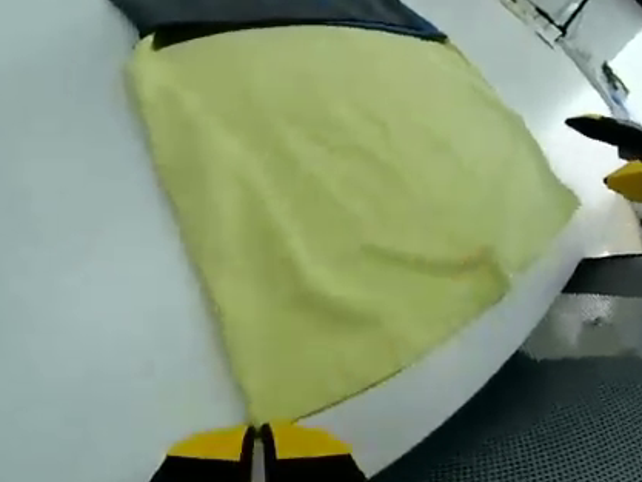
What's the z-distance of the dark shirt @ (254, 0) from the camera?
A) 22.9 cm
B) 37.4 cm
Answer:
A
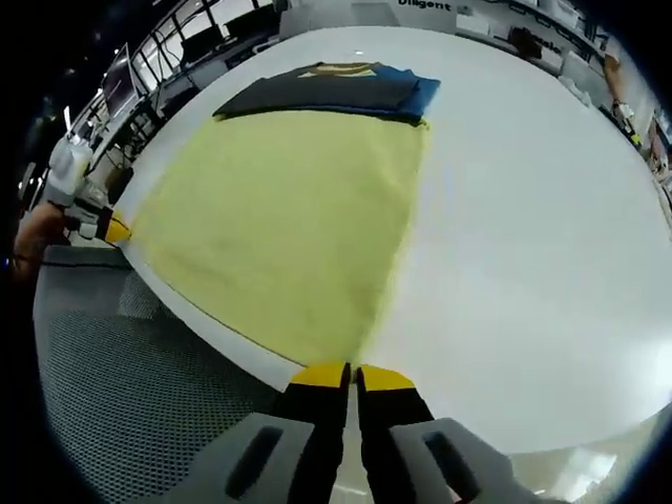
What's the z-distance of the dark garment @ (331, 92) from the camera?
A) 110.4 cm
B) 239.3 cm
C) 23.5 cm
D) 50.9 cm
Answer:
C
